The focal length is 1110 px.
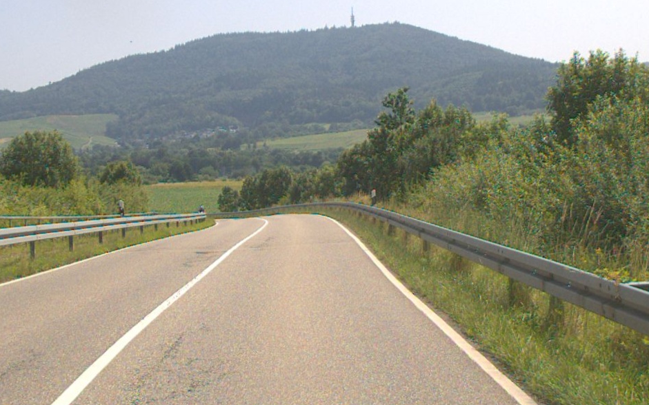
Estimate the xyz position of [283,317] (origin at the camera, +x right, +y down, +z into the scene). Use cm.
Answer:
(-44, 116, 1189)

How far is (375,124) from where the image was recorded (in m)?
61.9

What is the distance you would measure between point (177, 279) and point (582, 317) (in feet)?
27.8

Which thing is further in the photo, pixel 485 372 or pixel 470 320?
pixel 470 320

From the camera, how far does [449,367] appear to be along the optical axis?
872cm

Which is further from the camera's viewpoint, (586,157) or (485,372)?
(586,157)

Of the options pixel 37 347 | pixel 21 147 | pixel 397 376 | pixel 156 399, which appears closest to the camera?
pixel 156 399

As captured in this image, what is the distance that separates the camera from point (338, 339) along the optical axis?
1026cm

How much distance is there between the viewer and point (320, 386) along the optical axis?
26.0 ft

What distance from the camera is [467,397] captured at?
762 cm

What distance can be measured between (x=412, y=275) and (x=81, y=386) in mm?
8776

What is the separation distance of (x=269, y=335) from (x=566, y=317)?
2.75m

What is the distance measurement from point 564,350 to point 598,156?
923 cm

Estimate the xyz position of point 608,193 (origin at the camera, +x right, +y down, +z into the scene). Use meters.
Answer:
(4.33, -0.12, 17.10)

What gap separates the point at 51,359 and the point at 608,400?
469cm

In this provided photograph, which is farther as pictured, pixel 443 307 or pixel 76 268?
pixel 76 268

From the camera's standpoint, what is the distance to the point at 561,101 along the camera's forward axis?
93.0ft

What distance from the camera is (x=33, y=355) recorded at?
368 inches

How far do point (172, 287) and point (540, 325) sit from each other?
7.45 m

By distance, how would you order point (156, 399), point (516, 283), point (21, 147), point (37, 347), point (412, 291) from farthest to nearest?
point (21, 147) > point (412, 291) > point (516, 283) > point (37, 347) > point (156, 399)

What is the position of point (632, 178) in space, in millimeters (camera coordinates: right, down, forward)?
(4708, -356, 17130)

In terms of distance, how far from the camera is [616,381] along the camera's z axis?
22.9ft

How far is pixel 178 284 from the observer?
16601 mm
